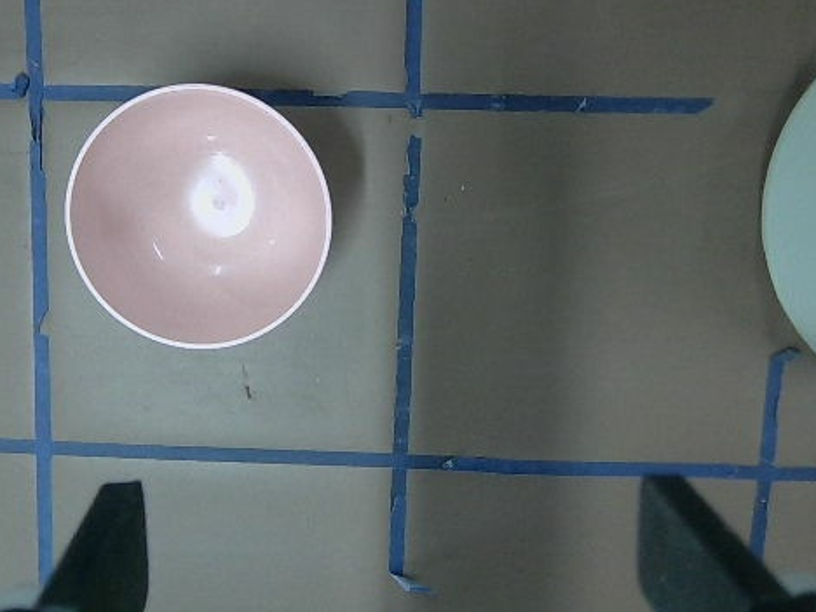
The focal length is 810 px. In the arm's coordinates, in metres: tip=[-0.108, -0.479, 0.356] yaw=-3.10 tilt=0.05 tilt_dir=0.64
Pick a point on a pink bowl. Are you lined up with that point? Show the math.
Pink bowl: pixel (197, 211)
Spot straight below the gripper: (365, 224)
Gap right in the image: about -0.107 m
Gap up in the image: about 0.010 m
Image right, in the arm's axes = (cos(yaw), sin(yaw)) = (cos(-3.10), sin(-3.10)) = (-0.999, -0.042)
Image up, in the arm's axes = (-sin(yaw), cos(yaw)) = (0.042, -0.999)
Move = gap right * image right + gap up * image up = -0.107 * (-0.999, -0.042) + 0.010 * (0.042, -0.999) = (0.107, -0.005) m
Target = tip + move = (-0.108, -0.479) + (0.107, -0.005) = (-0.001, -0.484) m
Distance to move = sqrt(0.107^2 + (-0.005)^2) = 0.107 m
Lined up (within 0.02 m)? 0.107 >= 0.02, so no
